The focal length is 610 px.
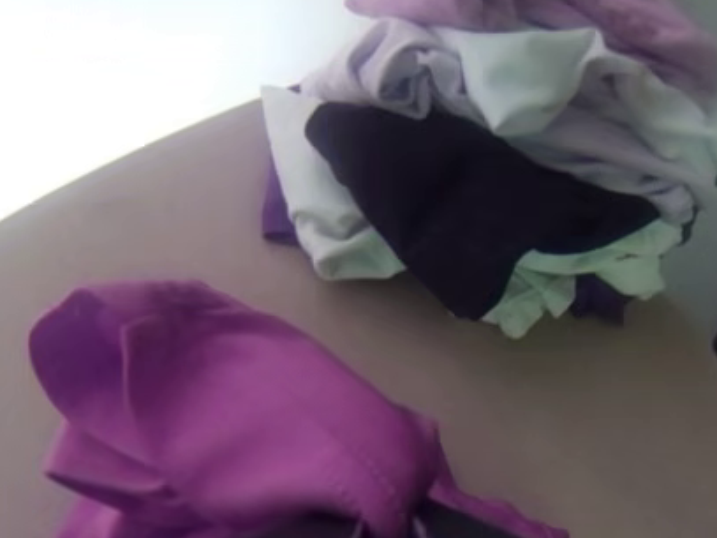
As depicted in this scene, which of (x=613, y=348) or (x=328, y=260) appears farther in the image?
(x=613, y=348)

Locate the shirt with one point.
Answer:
[233,413]

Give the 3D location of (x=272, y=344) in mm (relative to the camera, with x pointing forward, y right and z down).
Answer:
(122, -18, 15)

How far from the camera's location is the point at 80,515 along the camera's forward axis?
9.01 inches

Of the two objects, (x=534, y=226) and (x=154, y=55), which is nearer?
(x=534, y=226)

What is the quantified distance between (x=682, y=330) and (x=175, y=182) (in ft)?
1.451

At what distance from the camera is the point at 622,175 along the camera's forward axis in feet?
1.203

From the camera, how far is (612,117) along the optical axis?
379 mm

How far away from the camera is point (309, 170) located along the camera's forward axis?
37.5cm

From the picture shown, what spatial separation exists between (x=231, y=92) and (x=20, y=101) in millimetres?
273

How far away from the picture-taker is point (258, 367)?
119 mm

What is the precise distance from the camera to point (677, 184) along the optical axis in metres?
0.368

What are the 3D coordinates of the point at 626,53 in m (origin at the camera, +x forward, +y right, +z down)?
(0.364, 0.176, -0.150)

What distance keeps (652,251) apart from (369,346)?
0.228m

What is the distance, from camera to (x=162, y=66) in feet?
1.865

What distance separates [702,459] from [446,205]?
271 millimetres

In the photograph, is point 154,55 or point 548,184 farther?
point 154,55

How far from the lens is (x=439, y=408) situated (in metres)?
0.347
